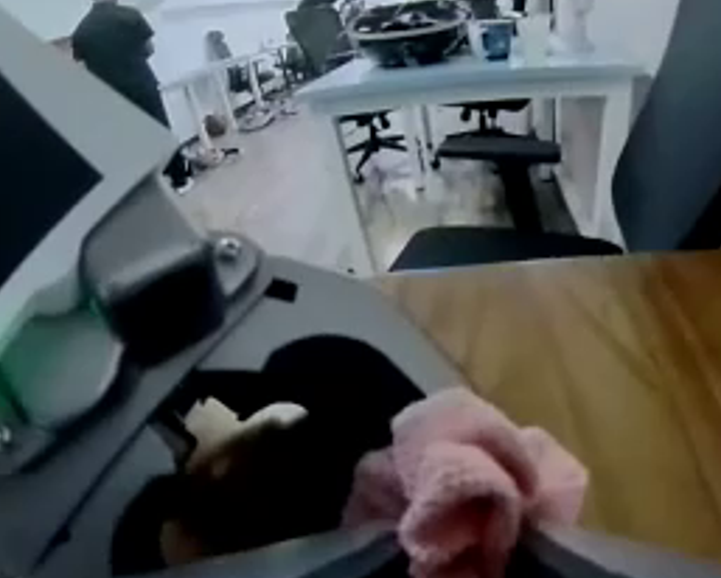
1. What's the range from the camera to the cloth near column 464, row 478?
8.2 cm
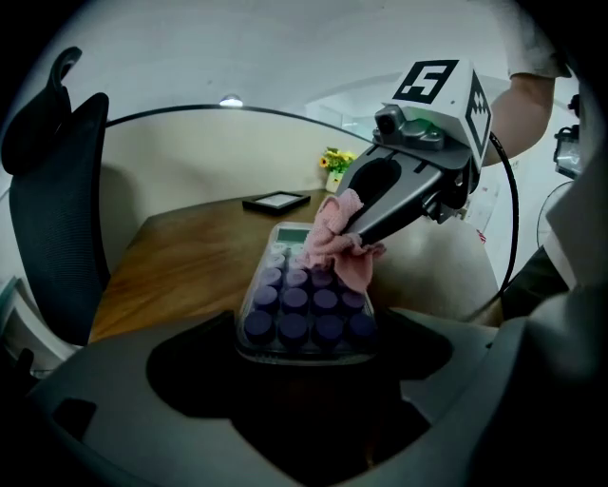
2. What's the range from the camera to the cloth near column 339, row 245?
10.7 cm
